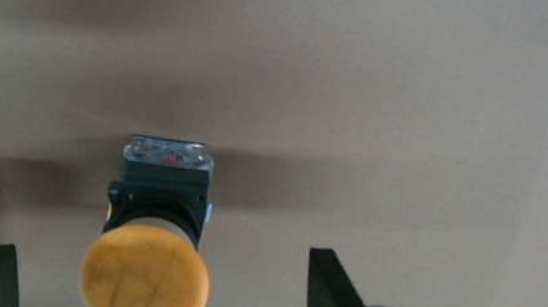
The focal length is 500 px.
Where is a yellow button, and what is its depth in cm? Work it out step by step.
Location: (144, 278)
Edge pixels: (81, 283), (208, 283)
Size in pixels = 208 - 81 = 127 px
Actual size ≈ 3.7 cm
Distance from the camera = focal length · actual size / size in pixels = 500 · 3.7 / 127 = 14.6 cm
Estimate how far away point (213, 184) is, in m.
0.224
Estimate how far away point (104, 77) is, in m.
0.206
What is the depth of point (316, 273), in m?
0.135
